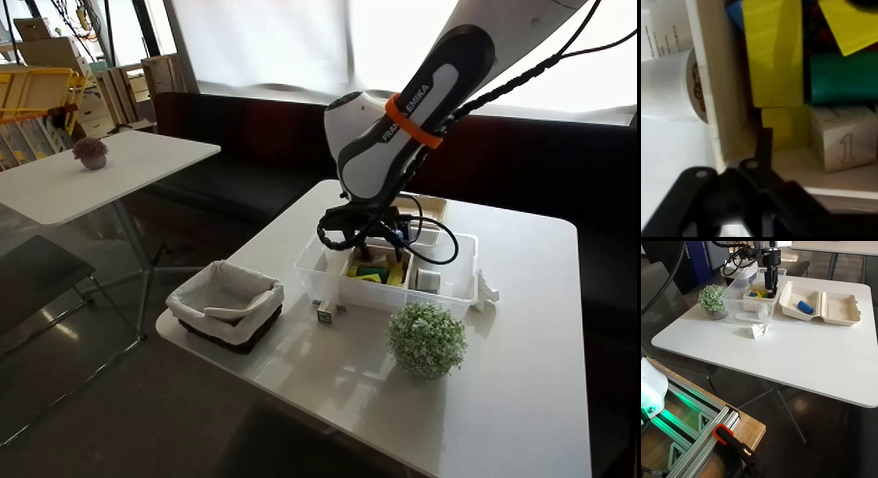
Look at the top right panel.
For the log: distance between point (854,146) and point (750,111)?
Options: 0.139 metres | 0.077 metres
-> 0.077 metres
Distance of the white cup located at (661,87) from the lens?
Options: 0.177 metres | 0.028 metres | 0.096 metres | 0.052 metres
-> 0.177 metres
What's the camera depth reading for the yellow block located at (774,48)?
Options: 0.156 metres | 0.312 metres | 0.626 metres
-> 0.156 metres
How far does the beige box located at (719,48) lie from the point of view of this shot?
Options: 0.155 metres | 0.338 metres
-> 0.155 metres
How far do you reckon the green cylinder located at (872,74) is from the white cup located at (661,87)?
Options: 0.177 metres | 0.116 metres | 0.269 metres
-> 0.116 metres
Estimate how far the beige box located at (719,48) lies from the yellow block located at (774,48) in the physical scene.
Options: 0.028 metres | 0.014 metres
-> 0.028 metres
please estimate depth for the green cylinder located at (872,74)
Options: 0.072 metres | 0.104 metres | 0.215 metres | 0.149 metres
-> 0.149 metres
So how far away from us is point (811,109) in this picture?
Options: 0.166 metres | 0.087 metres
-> 0.166 metres
